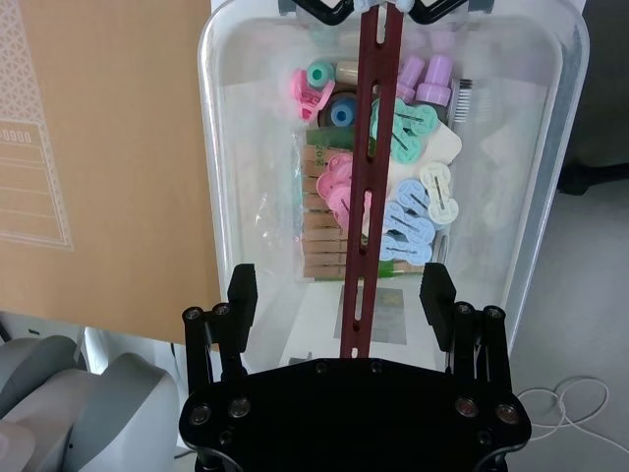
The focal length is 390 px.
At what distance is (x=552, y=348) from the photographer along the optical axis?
102.4 centimetres

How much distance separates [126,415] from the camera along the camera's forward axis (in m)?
0.558

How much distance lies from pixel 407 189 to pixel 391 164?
0.027 m

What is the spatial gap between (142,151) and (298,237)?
21.6 centimetres

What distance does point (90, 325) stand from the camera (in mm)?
582

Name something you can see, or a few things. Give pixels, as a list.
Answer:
- lengthwise maroon slotted handle [372,177]

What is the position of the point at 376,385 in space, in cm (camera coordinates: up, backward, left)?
(-4.5, -11.5, -1.9)

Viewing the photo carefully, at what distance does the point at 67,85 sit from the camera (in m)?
0.431

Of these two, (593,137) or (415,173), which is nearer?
(415,173)

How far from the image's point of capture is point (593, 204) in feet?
2.862

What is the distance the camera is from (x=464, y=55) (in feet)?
1.005

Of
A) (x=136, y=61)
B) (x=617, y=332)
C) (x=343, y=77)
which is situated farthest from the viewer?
(x=617, y=332)

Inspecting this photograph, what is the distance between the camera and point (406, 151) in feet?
1.117

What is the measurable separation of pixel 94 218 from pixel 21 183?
10.6 centimetres

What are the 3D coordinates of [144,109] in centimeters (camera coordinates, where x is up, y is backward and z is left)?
(14.2, -42.8, 18.7)

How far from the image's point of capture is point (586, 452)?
113.3 cm

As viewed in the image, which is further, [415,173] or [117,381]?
[117,381]

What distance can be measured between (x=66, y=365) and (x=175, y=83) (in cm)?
53.8
